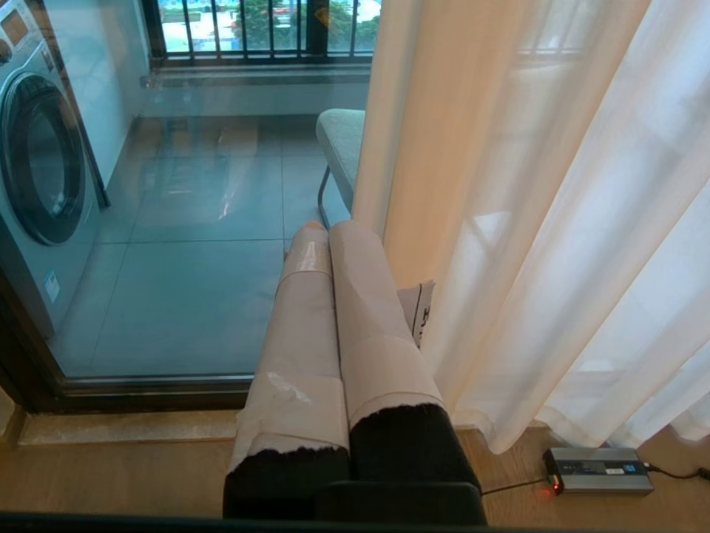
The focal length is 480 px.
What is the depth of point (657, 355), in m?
0.938
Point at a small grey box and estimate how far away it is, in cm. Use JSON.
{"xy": [600, 469], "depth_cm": 118.3}
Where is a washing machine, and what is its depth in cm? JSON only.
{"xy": [1, 156], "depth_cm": 79.1}
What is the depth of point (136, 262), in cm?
97.0
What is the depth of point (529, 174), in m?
0.612
